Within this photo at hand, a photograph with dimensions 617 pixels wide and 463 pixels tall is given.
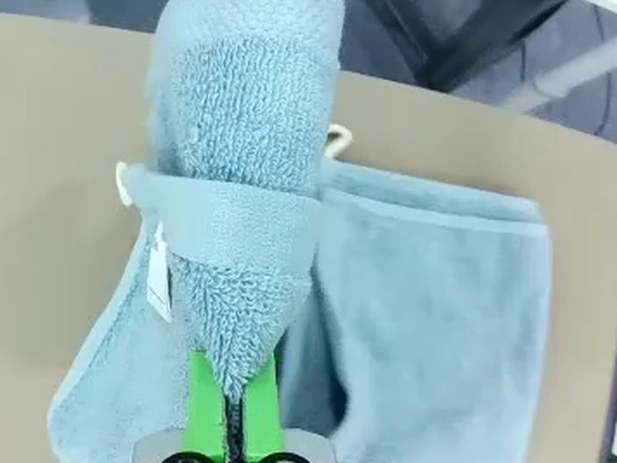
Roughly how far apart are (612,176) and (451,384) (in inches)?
8.12

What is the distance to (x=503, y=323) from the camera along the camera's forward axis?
0.362 meters

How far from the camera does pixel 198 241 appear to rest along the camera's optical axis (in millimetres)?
137

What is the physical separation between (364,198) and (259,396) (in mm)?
228

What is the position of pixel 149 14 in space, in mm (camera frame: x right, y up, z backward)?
(-327, 461, -1248)

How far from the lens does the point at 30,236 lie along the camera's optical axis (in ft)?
1.045

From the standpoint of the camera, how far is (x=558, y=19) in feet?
4.867

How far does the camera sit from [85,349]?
0.315m

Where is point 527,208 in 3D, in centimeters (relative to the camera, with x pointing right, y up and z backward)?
(13.7, 1.4, -37.6)

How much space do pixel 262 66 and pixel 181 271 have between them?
0.050 meters

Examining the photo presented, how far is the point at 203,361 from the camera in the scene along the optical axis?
140 mm

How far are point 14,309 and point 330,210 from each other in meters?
0.180

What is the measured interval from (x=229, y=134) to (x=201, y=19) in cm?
2.8

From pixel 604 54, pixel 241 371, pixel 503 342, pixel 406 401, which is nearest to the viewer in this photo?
pixel 241 371

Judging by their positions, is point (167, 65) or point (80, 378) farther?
point (80, 378)

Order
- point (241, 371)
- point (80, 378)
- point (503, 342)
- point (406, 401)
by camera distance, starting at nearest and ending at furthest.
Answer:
point (241, 371) → point (80, 378) → point (406, 401) → point (503, 342)

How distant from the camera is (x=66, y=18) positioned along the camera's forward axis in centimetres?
119.9

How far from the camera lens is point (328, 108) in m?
0.153

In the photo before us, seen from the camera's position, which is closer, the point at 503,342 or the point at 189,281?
the point at 189,281

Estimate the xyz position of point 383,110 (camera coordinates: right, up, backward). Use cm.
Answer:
(4.7, 7.4, -37.9)

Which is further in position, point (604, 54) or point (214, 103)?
point (604, 54)

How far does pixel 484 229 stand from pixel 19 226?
0.266 m

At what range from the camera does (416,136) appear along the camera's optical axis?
38.3 centimetres
